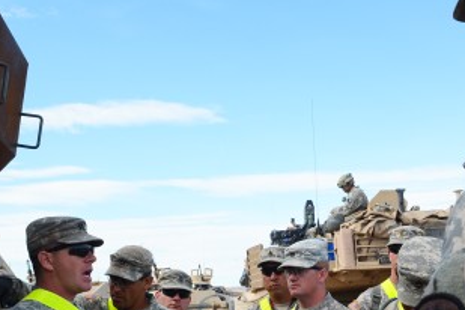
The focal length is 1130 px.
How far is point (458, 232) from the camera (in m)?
1.72
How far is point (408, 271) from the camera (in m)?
3.69
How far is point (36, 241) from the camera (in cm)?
324.2
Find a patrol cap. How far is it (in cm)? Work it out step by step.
Position in the image: (57, 234)
Endpoints: (26, 235), (101, 240)
Apparent size = sqrt((101 - 26)**2 + (240 - 235)**2) = 75 px
Physical size ~ 21.8 cm
Depth = focal length * physical size / apparent size = 1130 * 21.8 / 75 = 328.5 cm
